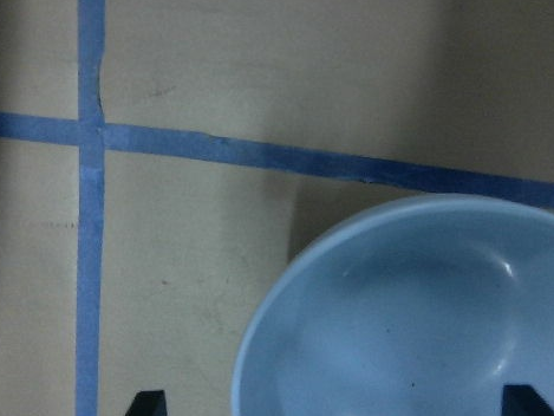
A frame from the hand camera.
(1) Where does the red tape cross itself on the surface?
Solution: The tape is blue, not red; it crosses at the upper left.
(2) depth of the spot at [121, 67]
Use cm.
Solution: 20.0 cm
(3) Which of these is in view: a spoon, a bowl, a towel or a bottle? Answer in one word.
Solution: bowl
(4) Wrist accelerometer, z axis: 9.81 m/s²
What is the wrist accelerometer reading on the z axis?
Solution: 9.81 m/s²
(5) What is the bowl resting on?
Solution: a beige, taped surface
